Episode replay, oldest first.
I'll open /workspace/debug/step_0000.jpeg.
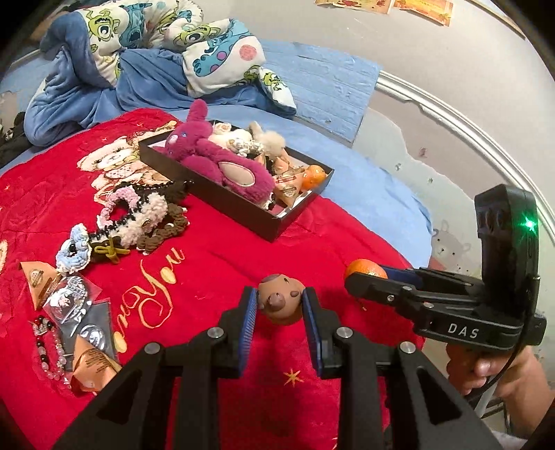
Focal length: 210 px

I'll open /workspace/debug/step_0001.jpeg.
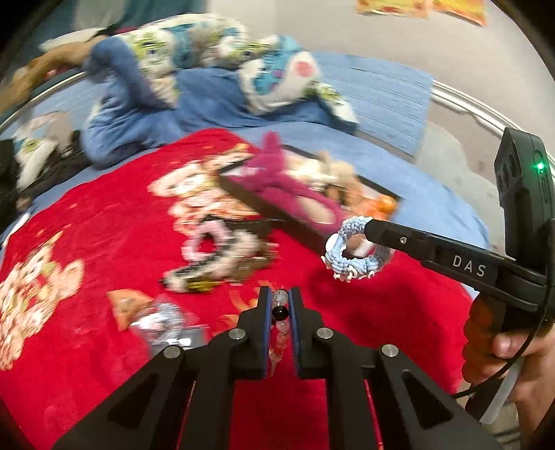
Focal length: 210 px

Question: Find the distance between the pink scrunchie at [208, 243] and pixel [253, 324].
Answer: 235 mm

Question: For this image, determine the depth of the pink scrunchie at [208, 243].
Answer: 304 mm

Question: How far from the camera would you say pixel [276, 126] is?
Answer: 775 mm

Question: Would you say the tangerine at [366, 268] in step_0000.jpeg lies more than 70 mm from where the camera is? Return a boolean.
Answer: true

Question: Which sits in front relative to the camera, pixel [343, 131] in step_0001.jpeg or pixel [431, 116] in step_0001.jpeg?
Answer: pixel [431, 116] in step_0001.jpeg

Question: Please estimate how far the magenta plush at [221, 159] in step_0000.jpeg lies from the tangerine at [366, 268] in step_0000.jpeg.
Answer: 219 mm

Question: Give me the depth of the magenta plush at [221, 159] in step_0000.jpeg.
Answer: 261 mm

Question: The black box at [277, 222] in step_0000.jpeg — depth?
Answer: 236 mm

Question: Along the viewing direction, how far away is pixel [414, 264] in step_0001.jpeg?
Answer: 291 mm

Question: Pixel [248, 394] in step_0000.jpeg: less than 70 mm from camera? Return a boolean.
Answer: false

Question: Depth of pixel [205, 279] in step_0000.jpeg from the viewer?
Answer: 197 mm

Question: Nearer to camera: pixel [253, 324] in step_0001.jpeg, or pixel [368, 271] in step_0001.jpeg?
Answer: pixel [253, 324] in step_0001.jpeg

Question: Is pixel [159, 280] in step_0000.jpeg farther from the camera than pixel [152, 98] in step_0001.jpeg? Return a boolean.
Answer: false

